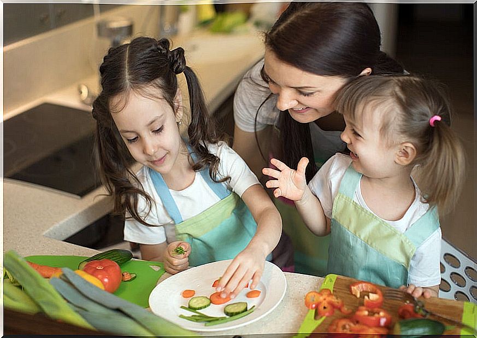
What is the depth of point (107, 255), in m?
0.869
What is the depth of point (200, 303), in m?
0.751
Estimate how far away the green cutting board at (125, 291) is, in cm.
86.2
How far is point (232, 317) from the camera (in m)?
0.726
